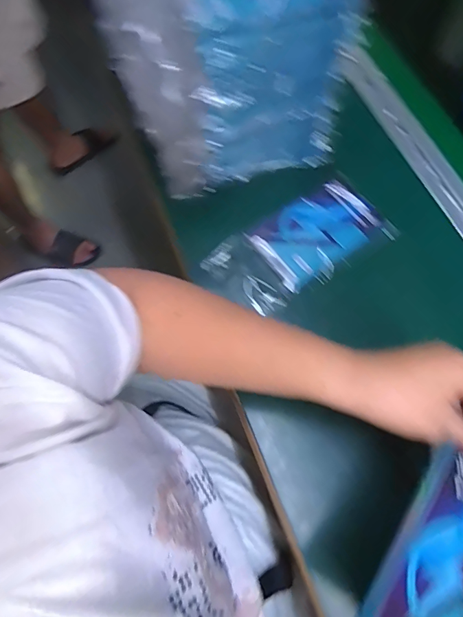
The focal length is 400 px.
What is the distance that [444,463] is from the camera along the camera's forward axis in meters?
0.258

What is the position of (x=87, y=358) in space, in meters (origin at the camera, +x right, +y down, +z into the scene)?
(-0.092, 0.032, 0.253)

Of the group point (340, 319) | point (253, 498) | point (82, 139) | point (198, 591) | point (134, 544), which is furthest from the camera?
point (82, 139)

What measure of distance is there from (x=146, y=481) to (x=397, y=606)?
0.537 ft

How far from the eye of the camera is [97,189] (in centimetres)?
150.2

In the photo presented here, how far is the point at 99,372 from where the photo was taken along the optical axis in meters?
0.259

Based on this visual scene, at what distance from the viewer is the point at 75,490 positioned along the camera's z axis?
0.647 ft

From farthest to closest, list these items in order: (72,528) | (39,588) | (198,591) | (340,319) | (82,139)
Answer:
(82,139) > (340,319) > (198,591) > (72,528) > (39,588)

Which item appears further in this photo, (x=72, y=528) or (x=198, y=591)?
(x=198, y=591)

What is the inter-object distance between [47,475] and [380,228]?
38.3 cm

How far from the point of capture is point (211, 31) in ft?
0.972

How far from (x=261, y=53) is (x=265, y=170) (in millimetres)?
149

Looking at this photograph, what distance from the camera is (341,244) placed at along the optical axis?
1.388 ft

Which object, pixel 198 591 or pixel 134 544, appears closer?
pixel 134 544

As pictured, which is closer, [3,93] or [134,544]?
[134,544]

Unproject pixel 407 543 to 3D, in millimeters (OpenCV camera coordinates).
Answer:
(107, 144, 243)

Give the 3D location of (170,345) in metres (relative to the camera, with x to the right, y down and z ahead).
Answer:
(-0.048, 0.029, 0.308)

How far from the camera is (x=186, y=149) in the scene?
0.408 metres

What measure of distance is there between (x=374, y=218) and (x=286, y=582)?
376mm

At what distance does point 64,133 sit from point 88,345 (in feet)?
4.090

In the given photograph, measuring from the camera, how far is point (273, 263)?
1.347 ft

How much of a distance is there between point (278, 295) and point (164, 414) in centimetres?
17.5

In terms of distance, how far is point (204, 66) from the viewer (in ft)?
1.039
